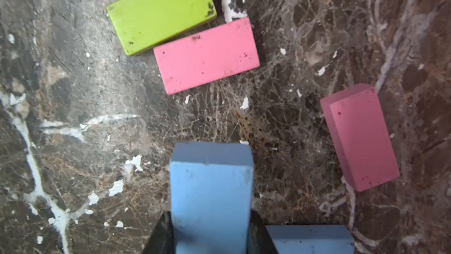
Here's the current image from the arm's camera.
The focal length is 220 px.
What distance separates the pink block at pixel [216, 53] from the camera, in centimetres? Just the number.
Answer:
13.5
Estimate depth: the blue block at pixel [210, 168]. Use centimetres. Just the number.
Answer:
7.5
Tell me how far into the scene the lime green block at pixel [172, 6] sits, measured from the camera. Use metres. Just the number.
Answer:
0.131
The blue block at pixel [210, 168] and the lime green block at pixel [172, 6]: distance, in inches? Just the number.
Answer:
3.6
